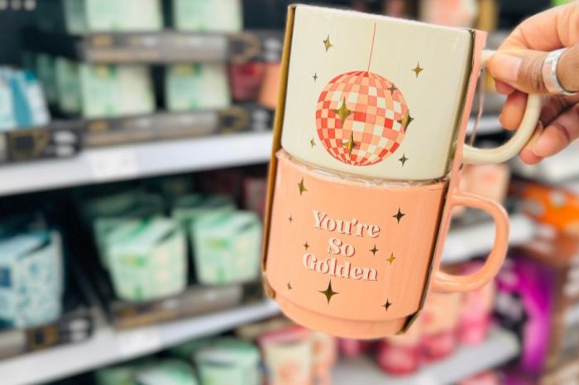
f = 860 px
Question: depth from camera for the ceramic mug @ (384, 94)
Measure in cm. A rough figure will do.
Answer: Estimated at 42 centimeters.

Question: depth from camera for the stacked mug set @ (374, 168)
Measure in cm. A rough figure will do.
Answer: Estimated at 43 centimeters.

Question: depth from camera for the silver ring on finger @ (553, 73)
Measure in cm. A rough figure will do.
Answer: Estimated at 46 centimeters.

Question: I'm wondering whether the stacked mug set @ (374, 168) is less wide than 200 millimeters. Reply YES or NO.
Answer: YES

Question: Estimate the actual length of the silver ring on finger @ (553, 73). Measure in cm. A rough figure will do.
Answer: Maybe 2 centimeters.

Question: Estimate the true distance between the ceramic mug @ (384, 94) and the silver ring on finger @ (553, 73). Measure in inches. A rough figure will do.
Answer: Approximately 4 inches.

